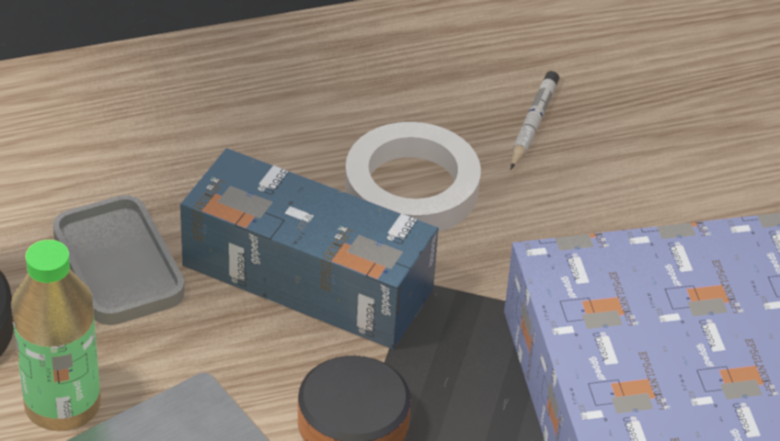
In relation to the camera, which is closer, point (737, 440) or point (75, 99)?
point (737, 440)

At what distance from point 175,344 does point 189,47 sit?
36.0 cm

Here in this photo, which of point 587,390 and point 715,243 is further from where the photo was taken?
point 715,243

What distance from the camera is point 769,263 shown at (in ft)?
5.331

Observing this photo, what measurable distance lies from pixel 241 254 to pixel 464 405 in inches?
8.48

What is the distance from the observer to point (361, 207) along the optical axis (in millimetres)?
1661

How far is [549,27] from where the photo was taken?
6.384ft

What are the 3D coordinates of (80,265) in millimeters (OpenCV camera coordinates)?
(-251, 36, 1700)

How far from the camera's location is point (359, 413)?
155.9 cm

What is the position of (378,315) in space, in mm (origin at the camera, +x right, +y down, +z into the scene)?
(-9, 74, 1633)

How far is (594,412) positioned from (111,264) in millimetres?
433

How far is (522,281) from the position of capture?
160.9 centimetres

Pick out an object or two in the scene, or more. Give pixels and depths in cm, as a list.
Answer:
- can (353,401): 156.7 cm
- marker (534,117): 183.7 cm

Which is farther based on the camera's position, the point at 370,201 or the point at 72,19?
the point at 72,19

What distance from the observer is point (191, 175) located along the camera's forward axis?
1.784 m

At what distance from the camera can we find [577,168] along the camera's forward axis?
1.811 meters

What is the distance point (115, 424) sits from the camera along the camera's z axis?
5.156 ft

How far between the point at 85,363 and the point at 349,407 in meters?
0.199
